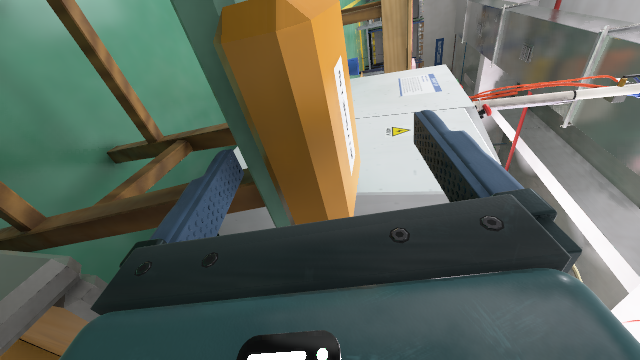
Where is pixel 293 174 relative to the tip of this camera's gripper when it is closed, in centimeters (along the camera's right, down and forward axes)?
(-1.7, 1.8, -0.6)

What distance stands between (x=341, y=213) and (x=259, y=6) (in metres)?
0.125

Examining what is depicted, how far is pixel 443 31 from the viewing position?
8.402m

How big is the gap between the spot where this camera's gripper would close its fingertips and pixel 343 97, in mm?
41

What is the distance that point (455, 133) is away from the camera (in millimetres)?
110

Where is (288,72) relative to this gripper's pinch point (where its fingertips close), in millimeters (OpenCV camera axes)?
(-15, -26, -44)

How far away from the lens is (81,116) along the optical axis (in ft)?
1.883

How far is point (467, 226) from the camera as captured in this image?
5.7 centimetres

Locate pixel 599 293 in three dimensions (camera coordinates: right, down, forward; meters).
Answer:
(4.819, 1.957, 4.178)

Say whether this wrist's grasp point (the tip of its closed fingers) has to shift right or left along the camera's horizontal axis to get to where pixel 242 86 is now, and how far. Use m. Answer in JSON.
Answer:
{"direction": "left", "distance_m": 0.038}

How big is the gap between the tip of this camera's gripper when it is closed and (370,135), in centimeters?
53.6

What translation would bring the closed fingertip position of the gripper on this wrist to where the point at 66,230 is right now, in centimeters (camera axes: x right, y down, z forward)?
(-33.9, 8.9, 17.2)

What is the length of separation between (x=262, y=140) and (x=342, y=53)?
0.090m

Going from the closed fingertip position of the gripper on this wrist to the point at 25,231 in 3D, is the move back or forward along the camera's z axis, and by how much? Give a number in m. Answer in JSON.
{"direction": "forward", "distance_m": 0.195}

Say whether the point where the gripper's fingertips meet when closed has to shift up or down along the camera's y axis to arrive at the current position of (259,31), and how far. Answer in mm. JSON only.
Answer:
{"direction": "up", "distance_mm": 39}

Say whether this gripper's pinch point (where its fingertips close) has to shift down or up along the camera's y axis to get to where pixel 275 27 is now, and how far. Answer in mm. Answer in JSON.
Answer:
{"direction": "up", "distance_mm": 40}

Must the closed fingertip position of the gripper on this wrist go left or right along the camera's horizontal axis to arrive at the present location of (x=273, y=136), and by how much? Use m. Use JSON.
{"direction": "left", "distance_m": 0.026}

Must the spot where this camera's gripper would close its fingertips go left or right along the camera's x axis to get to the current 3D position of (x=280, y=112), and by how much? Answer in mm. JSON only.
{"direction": "left", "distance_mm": 21}

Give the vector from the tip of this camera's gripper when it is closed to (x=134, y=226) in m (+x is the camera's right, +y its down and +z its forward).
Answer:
(-0.233, 0.080, 0.153)

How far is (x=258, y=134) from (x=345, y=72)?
3.53 inches
